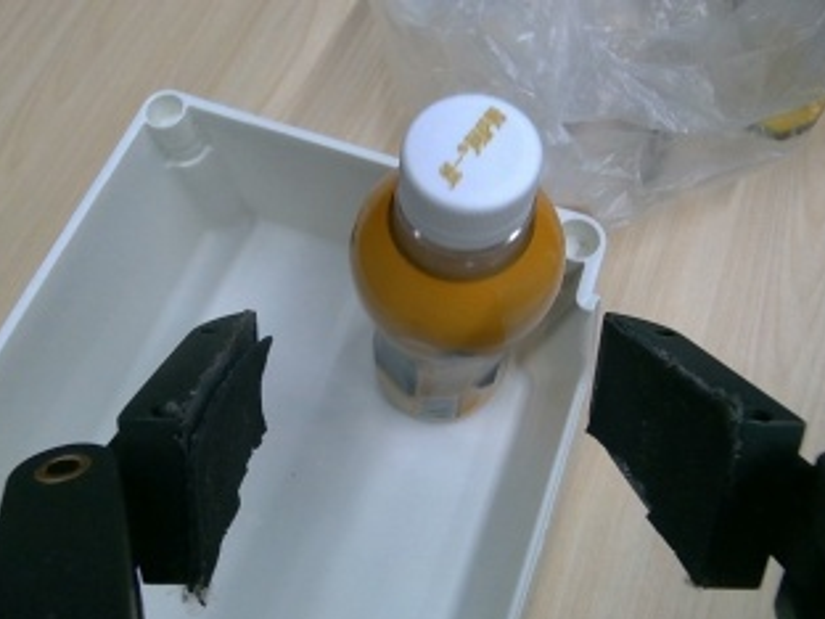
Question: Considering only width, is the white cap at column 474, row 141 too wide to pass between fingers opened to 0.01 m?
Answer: yes

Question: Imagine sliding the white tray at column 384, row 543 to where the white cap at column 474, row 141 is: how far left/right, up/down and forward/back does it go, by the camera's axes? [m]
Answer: right: 0.017 m, then up: 0.136 m, then back: 0.131 m

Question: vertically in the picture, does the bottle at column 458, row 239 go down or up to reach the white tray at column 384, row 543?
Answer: down

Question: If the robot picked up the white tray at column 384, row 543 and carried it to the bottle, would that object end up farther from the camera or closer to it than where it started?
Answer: closer

